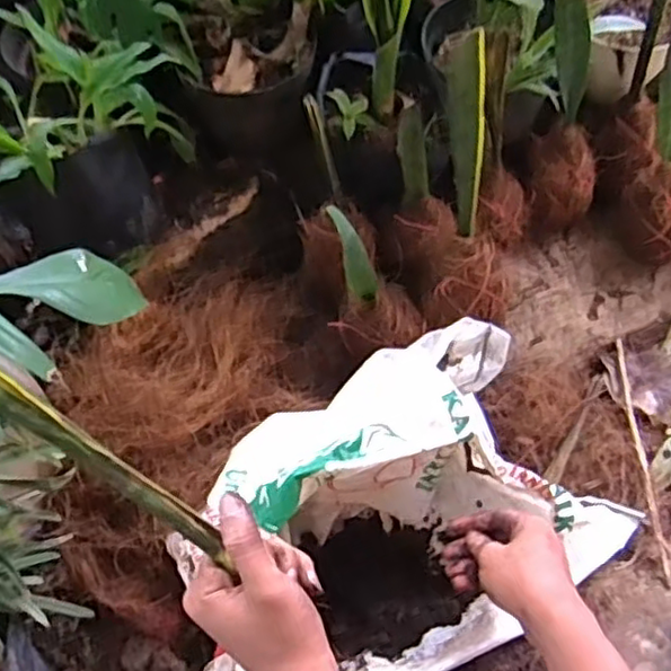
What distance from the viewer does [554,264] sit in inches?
32.13

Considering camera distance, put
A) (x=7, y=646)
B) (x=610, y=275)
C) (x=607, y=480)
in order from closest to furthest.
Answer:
1. (x=7, y=646)
2. (x=607, y=480)
3. (x=610, y=275)

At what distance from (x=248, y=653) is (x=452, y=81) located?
0.431 m

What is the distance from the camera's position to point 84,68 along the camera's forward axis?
0.676 metres

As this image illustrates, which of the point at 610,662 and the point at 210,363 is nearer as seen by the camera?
the point at 610,662

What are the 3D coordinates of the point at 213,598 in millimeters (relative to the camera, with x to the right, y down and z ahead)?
(-71, 156, 430)

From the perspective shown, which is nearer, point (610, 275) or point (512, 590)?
point (512, 590)

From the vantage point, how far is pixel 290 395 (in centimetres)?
69.5

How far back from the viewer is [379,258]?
0.768 m

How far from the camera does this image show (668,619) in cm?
62.4

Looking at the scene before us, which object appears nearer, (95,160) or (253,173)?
(95,160)

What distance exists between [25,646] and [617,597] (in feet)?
1.668

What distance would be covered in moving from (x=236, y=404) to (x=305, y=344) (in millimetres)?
149

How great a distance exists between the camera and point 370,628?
0.654 m

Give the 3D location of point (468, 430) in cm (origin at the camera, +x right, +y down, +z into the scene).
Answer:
(11.1, 8.0, 60.2)

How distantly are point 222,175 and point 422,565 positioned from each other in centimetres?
45.6

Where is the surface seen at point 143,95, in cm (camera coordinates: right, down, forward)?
(-17.0, -21.3, 69.4)

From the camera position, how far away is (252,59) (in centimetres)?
75.2

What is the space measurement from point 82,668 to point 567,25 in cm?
72.8

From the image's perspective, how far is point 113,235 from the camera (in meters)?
0.728

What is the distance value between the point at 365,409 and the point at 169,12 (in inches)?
17.45

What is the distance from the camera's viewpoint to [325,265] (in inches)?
30.38

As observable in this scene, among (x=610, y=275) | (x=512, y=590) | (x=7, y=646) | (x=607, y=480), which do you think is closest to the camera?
(x=512, y=590)
